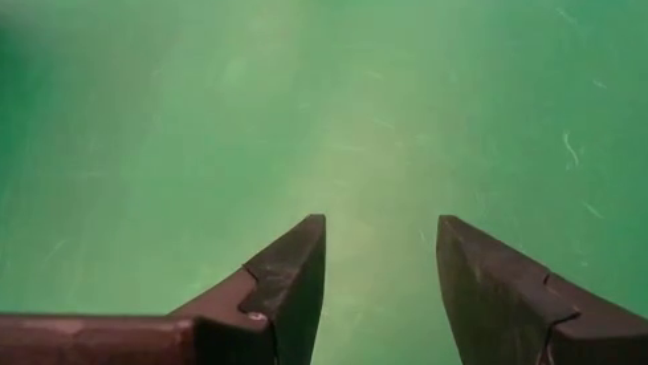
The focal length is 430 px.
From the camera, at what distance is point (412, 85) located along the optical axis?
0.251 m

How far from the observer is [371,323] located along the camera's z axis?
0.196m

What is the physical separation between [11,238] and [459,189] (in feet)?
0.774

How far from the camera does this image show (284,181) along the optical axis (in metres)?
0.231

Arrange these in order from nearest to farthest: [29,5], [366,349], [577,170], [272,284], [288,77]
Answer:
[272,284] → [366,349] → [577,170] → [288,77] → [29,5]

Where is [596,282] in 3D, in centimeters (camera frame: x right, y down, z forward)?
(12.6, 4.6, 19.5)

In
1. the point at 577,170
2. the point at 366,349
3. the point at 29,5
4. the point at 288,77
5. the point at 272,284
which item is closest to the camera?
the point at 272,284

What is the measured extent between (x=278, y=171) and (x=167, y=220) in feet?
0.207

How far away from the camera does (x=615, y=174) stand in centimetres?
21.7

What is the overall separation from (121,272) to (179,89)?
0.113 metres

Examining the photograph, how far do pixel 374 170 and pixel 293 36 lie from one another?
0.110 metres

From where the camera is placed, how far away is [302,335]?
0.277 ft

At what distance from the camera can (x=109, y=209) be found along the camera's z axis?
0.762ft

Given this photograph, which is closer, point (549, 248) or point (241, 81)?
point (549, 248)

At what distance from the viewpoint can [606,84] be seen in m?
0.241

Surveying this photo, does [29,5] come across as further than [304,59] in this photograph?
Yes

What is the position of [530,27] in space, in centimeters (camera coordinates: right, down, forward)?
(13.1, -9.8, 26.3)

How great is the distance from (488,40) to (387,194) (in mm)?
123

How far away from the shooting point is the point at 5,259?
0.224 metres

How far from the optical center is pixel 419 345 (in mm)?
190

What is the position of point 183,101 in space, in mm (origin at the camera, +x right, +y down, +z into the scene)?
(-85, -49, 259)

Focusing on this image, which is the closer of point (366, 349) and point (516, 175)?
point (366, 349)

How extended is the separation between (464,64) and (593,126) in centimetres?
7.9
